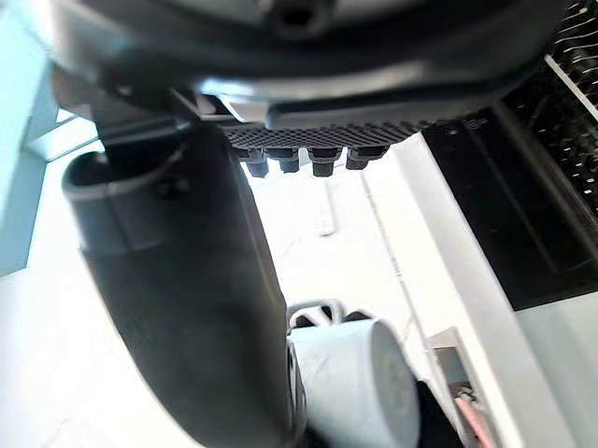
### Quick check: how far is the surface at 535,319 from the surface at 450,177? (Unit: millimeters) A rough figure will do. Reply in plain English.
They're about 188 mm apart.

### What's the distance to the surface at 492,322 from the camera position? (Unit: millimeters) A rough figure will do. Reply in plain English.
Approximately 275 mm.

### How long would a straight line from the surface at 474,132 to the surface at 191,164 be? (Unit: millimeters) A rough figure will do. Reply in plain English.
About 448 mm apart.

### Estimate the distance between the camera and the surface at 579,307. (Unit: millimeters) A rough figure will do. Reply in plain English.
281 mm.

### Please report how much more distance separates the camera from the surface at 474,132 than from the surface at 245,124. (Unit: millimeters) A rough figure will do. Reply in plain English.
323 mm behind.

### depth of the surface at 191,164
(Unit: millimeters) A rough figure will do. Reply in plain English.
Close to 51 mm.

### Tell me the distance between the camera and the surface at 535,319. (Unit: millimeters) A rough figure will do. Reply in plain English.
287 mm or so.

